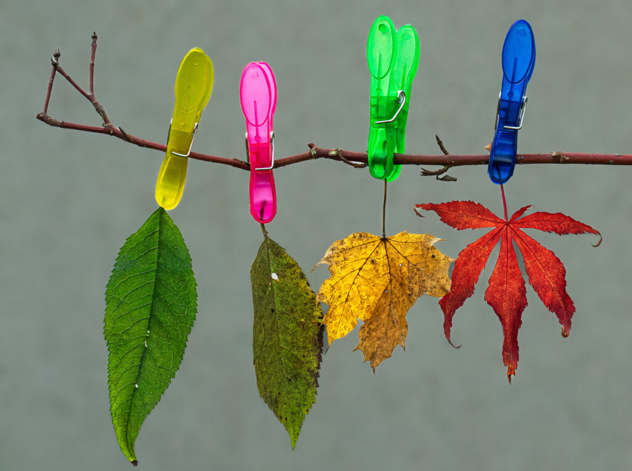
How long is the pink plastic clothespin seen at (260, 136) at its longest point?
Answer:
7.2 cm
Can I get the width of the green leaf seen at (146, 321)?
Answer:
4.0 cm
Let's figure out how wide the green plastic clothespin seen at (389, 93) is.
Answer:
1.7 cm
Set the gripper width for the pink plastic clothespin seen at (260, 136): how wide is it?
Answer:
1.3 cm
What's the biggest dimension of the blue plastic clothespin seen at (511, 99)?
Answer:
7.3 cm
larger object among the yellow plastic clothespin seen at (184, 125) and the green leaf seen at (146, 321)?
Answer:
the green leaf
The red japanese maple leaf seen at (508, 267) width?
Answer:
7.7 cm
How long does the green plastic clothespin seen at (389, 93) measure from end to end?
Answer:
7.2 cm
